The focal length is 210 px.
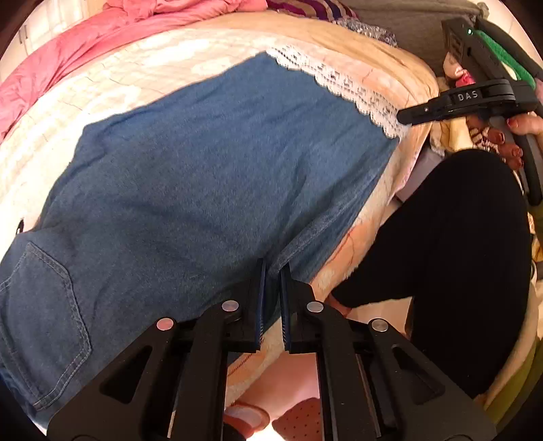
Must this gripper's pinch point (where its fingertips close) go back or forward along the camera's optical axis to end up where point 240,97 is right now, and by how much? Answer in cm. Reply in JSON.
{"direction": "forward", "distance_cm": 3.4}

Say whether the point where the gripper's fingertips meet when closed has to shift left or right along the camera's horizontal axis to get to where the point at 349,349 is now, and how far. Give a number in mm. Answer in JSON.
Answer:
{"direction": "right", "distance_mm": 25}

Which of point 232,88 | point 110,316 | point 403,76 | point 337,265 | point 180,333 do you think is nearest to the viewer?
point 180,333

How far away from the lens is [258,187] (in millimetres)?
134

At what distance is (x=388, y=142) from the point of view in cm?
17.2

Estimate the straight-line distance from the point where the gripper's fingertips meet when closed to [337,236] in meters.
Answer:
0.05

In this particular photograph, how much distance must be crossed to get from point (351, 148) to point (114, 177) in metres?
0.19

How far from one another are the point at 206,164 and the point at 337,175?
0.307 feet

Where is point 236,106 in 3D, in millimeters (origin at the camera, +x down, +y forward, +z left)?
(-93, 159, 30)

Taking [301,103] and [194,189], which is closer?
[194,189]

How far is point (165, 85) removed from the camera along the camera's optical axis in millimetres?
212

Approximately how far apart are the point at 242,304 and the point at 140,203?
92mm

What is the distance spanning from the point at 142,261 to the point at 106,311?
43 millimetres

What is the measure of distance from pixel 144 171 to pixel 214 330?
11.6 centimetres

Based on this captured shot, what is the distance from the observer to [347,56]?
314mm

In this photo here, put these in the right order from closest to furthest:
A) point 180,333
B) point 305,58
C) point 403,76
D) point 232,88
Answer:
point 180,333
point 232,88
point 305,58
point 403,76

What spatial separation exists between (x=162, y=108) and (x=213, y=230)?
0.13m

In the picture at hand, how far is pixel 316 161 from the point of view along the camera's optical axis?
14.8cm

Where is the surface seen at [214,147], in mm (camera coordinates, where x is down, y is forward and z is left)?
(-50, 140, 41)

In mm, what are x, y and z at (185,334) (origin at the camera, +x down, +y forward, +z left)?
(44, 64, 32)

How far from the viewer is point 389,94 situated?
9.77 inches

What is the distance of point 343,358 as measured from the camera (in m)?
0.05

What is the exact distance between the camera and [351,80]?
199 mm

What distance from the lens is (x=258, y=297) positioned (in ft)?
0.28

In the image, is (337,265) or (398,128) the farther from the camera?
(398,128)

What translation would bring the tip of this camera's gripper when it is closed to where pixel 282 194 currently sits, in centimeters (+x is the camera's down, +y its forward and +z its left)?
(-4.9, 0.4, -0.8)

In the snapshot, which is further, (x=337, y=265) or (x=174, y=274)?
(x=337, y=265)
